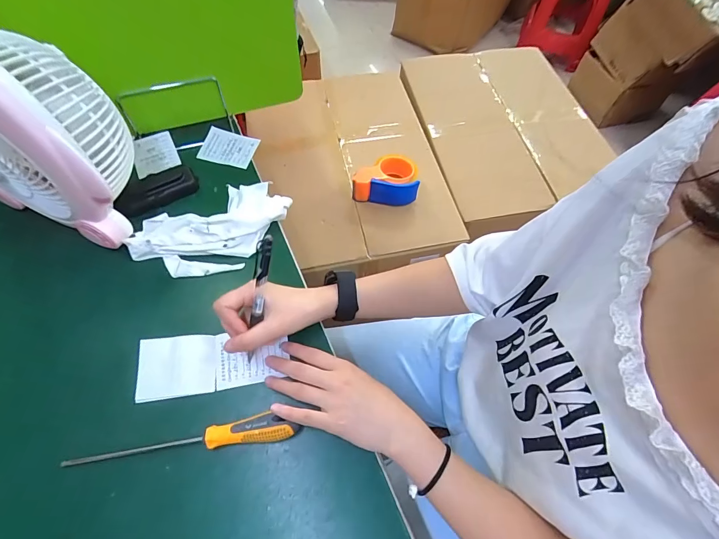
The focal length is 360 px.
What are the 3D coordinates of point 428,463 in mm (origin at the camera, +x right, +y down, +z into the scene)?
(71, 200, 367)

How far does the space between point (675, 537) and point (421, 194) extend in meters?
0.651

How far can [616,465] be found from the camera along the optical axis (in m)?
0.254

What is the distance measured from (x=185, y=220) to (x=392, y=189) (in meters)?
0.407

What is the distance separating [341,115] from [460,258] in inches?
28.88

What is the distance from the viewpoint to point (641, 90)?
1359 mm

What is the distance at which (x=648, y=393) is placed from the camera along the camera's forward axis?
221 mm

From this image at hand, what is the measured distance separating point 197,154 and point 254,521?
51.2cm

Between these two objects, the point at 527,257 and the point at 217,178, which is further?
the point at 217,178

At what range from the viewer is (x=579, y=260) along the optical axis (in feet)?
1.012

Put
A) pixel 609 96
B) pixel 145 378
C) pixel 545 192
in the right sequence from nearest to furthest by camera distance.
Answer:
pixel 145 378
pixel 545 192
pixel 609 96

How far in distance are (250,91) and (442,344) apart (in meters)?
0.520

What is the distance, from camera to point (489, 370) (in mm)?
460

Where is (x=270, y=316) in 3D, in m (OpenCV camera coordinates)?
(-0.097, 0.051, 0.390)

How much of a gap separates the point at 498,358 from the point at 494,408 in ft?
0.204

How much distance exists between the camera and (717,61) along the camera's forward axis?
4.352 ft

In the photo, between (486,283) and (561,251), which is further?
(486,283)

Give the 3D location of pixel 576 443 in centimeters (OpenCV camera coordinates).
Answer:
(17.5, 14.1, 28.9)

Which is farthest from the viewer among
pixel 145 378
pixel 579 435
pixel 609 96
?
pixel 609 96

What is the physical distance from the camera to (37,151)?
34.8 cm

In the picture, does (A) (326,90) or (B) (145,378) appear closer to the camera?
(B) (145,378)

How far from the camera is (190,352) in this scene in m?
0.417

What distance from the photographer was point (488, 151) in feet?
2.974
